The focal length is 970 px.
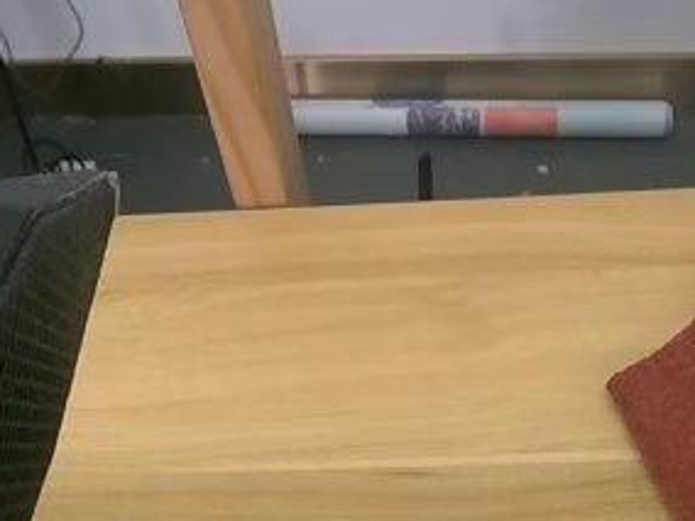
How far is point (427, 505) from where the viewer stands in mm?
295

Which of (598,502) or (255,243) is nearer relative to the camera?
(598,502)

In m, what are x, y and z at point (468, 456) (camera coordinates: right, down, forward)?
(0.037, 0.060, 0.302)

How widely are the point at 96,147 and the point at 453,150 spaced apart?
0.51 metres

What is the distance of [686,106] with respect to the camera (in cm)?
120.8

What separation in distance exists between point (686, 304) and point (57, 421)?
26.3cm

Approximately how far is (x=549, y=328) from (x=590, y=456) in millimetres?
48

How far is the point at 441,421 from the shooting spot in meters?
0.31

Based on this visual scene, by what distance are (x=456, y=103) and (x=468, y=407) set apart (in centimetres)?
93.7

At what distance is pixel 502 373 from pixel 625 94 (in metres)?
0.97

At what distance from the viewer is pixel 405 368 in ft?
1.08

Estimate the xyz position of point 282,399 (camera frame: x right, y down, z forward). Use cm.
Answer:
(-2.2, 4.7, 33.3)

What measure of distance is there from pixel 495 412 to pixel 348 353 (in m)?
0.06

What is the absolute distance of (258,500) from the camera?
0.31 meters

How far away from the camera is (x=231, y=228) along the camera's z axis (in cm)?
39.4

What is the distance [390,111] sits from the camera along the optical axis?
3.993 feet

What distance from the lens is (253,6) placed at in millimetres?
348

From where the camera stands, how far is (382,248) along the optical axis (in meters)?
0.36

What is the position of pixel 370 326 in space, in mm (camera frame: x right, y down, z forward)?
(8, 23, 343)
